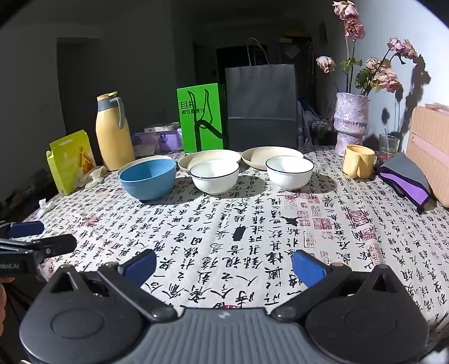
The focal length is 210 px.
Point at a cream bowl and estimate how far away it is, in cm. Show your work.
Pixel: (222, 178)
Opposite edges: (192, 177), (237, 177)
Size in the image = 237 - 192 = 45 px
Real size: about 10.1 cm
Distance = focal length * real size / size in the image = 210 * 10.1 / 45 = 47.1 cm
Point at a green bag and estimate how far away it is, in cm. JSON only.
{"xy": [201, 105], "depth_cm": 73.7}
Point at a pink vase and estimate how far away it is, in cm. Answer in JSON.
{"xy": [351, 110], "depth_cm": 57.7}
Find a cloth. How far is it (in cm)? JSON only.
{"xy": [225, 251], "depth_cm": 32.6}
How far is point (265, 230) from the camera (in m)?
0.364
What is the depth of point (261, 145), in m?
0.742
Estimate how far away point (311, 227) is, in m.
0.356
